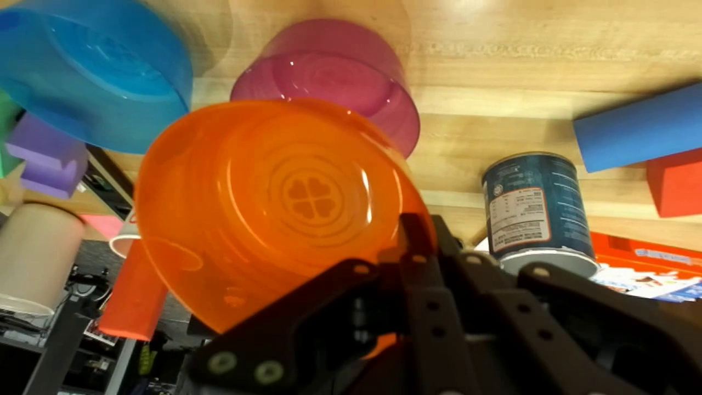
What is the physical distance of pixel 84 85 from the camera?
0.992 ft

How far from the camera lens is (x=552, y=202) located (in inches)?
11.69

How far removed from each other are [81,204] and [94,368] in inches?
220.33

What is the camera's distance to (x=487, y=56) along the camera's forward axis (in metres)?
0.251

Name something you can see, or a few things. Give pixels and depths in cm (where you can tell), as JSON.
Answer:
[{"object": "orange bowl", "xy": [258, 219], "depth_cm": 16.9}, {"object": "teal can", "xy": [529, 203], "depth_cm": 30.1}, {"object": "pink bowl", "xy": [329, 66]}]

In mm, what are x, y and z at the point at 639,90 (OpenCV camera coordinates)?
(186, -69, 260)

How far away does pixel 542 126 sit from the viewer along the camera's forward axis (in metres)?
0.297

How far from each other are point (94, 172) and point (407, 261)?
0.387 metres

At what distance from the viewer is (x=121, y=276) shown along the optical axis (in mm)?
335

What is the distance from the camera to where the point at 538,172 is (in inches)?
12.26

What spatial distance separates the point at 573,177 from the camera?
1.045ft

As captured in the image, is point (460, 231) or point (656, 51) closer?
point (656, 51)

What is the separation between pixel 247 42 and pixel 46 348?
5157mm

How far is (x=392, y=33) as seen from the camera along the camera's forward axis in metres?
0.243

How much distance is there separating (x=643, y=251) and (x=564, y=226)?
0.208 meters

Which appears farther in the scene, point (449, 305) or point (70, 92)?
point (70, 92)

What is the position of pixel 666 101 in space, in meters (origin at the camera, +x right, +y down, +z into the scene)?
(0.193, -0.059, 0.247)

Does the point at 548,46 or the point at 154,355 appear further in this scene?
the point at 154,355
